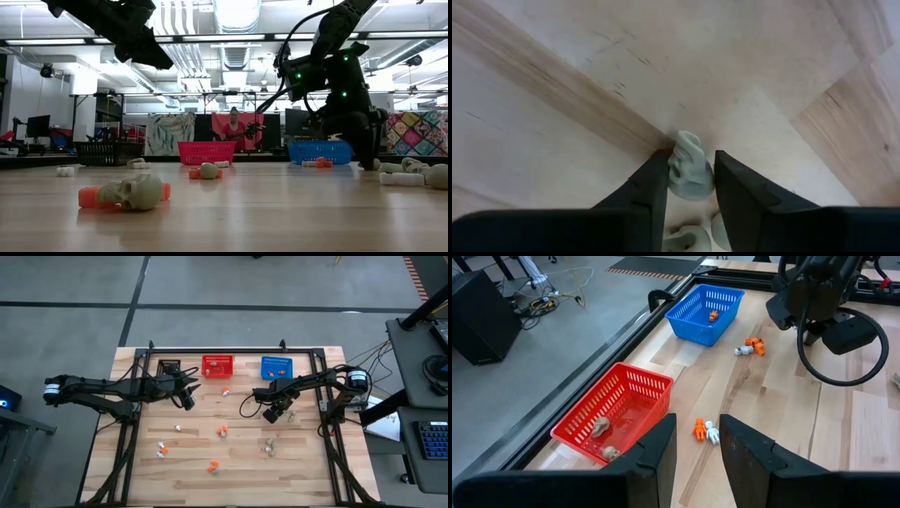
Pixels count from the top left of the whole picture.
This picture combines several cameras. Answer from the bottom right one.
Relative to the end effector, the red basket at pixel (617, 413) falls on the left.
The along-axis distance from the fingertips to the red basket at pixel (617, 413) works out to 24.3 cm.
